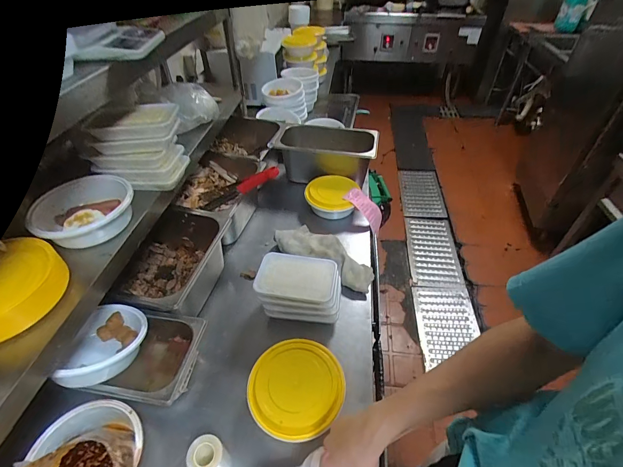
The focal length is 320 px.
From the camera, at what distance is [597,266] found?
29.2cm

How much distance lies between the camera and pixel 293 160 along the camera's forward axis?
1.021 metres

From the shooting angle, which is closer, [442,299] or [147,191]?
[147,191]

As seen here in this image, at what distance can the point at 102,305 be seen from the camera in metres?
0.629

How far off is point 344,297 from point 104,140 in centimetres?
58.7

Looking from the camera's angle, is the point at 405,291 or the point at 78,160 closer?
the point at 78,160

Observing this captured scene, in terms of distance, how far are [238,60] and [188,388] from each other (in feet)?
3.036

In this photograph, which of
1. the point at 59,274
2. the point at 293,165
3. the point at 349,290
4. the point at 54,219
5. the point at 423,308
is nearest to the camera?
the point at 59,274

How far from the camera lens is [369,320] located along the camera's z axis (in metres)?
0.741

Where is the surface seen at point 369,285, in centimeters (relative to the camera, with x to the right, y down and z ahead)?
(14.4, 12.9, 80.1)

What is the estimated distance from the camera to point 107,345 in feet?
2.026

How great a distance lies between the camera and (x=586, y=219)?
1.789 metres

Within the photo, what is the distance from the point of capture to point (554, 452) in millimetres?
276

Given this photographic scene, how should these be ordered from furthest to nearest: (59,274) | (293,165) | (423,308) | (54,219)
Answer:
(423,308), (293,165), (54,219), (59,274)

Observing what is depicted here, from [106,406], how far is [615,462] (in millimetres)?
680

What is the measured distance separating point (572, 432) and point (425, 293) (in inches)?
64.03

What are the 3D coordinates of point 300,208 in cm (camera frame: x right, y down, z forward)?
(-3.7, -8.1, 102.7)

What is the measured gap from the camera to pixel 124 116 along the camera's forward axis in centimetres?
64.0

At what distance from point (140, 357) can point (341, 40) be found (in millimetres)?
1667

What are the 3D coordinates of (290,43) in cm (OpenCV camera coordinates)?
(-8.0, -72.1, 122.5)

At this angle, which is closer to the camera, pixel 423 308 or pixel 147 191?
pixel 147 191

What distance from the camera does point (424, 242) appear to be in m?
2.099

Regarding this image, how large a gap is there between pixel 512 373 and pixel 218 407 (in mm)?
502
